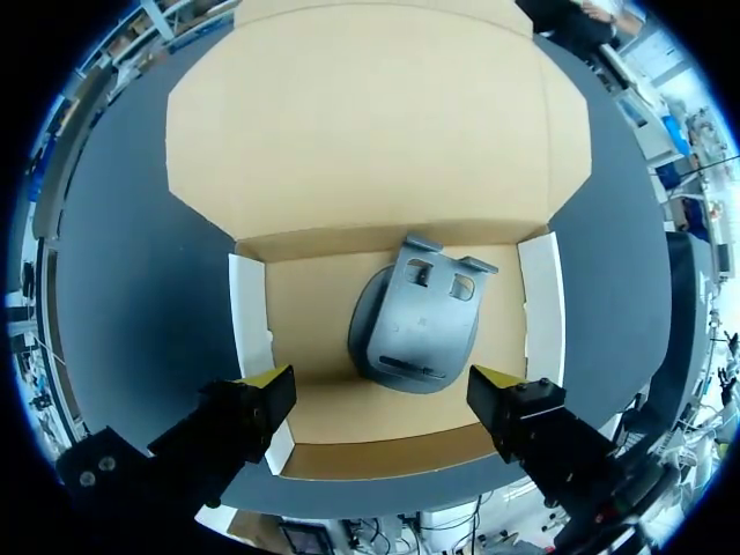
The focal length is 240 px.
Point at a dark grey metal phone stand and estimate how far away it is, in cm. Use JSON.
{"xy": [414, 318], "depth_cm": 14.3}
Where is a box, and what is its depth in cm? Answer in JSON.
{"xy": [340, 127], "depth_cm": 9.9}
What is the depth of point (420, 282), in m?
0.150
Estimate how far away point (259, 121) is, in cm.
9.1
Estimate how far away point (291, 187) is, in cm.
11.0
